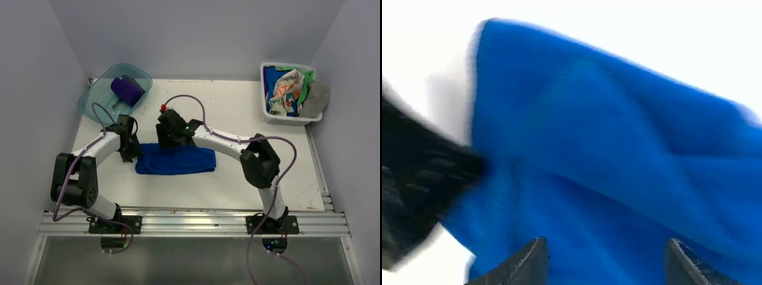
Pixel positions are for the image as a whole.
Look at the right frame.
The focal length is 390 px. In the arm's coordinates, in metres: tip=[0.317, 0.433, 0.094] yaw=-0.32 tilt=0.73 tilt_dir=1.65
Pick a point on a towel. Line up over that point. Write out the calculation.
Towel: at (680, 206)
Going straight down, the gripper lands at: (642, 214)
Gap right in the image ≈ 0.020 m
Gap up in the image ≈ 0.007 m
Image right, in the arm's axes = (cos(yaw), sin(yaw)) = (cos(-0.32), sin(-0.32)) = (0.949, -0.315)
Image up, in the arm's axes = (-sin(yaw), cos(yaw)) = (0.315, 0.949)
Move = gap right · image right + gap up · image up = 0.020 · (0.949, -0.315) + 0.007 · (0.315, 0.949) = (0.021, 0.000) m
Goal = tip + move = (0.317, 0.433) + (0.021, 0.000) = (0.338, 0.433) m
Length of the move = √(0.021² + 0.000²) = 0.021 m
Lined up before the move (within 0.02 m)? 0.021 ≥ 0.02, so no
